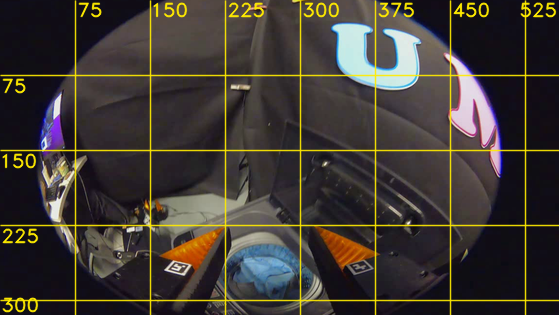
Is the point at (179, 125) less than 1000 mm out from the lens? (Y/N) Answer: Y
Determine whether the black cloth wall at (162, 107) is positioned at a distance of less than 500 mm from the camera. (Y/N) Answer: N
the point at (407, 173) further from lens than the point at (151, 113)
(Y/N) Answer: N
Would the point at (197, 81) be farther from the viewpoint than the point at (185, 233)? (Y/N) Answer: Y
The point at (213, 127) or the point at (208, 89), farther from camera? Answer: the point at (213, 127)
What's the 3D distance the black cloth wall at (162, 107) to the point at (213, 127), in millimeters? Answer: approx. 338 mm
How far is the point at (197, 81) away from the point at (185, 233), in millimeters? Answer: approx. 780 mm
